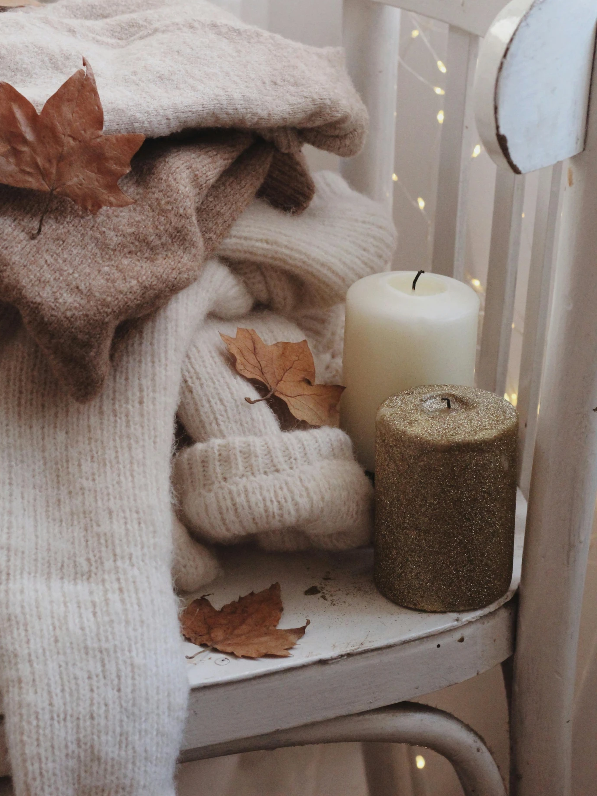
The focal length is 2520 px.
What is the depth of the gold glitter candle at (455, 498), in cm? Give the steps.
Edges: (448, 384), (442, 612)
Physical span ≈ 11.2 cm
Span in pixels = √((448 - 442)² + (612 - 384)²) = 228 px
Distance = focal length · physical span / span in pixels = 2520 · 11.2 / 228 = 123.8 cm
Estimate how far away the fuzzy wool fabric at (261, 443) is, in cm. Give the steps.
Edges: (316, 173), (285, 549)
Physical span ≈ 19.1 cm
Span in pixels = √((316 - 285)² + (549 - 173)²) = 377 px
Distance = focal length · physical span / span in pixels = 2520 · 19.1 / 377 = 127.7 cm
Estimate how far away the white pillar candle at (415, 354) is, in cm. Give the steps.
Edges: (385, 271), (371, 470)
Physical span ≈ 10.3 cm
Span in pixels = √((385 - 371)² + (470 - 271)²) = 199 px
Distance = focal length · physical span / span in pixels = 2520 · 10.3 / 199 = 130.4 cm
